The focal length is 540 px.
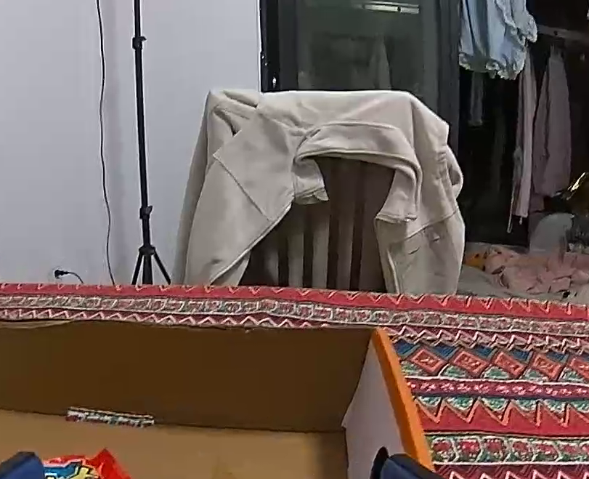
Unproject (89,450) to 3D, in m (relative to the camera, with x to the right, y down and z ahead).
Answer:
(-0.119, 0.122, 0.283)

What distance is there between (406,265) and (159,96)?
1.040m

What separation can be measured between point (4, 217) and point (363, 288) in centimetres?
87.1

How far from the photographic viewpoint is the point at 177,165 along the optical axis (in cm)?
175.6

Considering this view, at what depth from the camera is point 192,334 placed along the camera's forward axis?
0.994 feet

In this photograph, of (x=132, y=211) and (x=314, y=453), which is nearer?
(x=314, y=453)

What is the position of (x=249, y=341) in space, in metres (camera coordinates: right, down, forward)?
(-0.025, 0.058, 0.303)

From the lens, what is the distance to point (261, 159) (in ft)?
3.508

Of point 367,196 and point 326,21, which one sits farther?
point 326,21

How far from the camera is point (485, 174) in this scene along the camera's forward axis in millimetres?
3089

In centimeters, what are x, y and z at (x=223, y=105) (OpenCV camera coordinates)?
(-13.6, -27.3, 106.4)

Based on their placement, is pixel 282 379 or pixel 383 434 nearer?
pixel 383 434

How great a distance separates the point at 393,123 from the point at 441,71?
0.929 meters

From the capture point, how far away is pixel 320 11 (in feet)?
6.075

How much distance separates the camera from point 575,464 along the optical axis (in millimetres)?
282

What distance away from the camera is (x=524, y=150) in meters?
2.868

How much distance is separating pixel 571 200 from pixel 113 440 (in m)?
3.750

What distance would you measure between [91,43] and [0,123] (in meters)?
0.518

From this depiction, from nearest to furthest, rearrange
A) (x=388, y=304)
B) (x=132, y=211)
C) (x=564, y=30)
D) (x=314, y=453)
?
(x=314, y=453)
(x=388, y=304)
(x=132, y=211)
(x=564, y=30)

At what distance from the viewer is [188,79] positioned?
171.4 centimetres

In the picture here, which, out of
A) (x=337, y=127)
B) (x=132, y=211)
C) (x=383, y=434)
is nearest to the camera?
(x=383, y=434)

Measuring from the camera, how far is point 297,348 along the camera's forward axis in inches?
11.97

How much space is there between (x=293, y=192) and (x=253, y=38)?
0.918 meters
